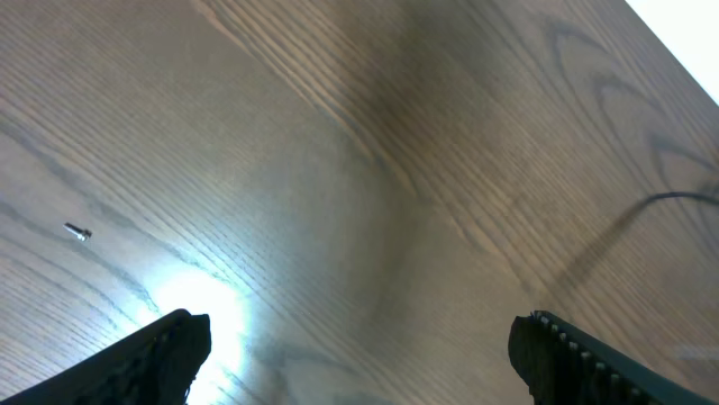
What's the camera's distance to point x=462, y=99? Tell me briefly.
Point x=462, y=99 lies at roughly 15.6 in from the camera.

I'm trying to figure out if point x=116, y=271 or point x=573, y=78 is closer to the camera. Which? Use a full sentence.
Checking point x=116, y=271 against point x=573, y=78, the one with less depth is point x=116, y=271.

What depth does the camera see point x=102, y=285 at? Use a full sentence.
The estimated depth of point x=102, y=285 from the camera is 13.1 in.

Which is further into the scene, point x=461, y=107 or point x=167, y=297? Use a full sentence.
Checking point x=461, y=107 against point x=167, y=297, the farther from the camera turns out to be point x=461, y=107.

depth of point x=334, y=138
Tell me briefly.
The picture puts point x=334, y=138 at a depth of 14.5 in.

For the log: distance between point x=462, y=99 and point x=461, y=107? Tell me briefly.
The distance from point x=462, y=99 to point x=461, y=107 is 0.3 in.

